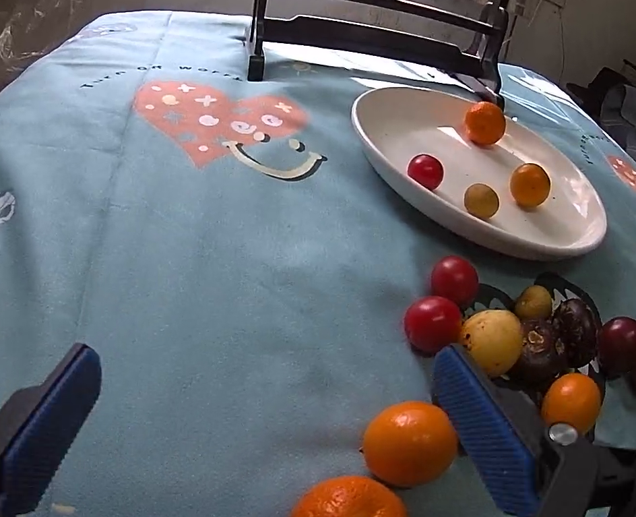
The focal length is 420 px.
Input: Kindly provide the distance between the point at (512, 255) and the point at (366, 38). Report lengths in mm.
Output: 359 mm
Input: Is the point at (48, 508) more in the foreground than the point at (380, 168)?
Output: Yep
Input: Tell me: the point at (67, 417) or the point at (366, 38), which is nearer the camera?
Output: The point at (67, 417)
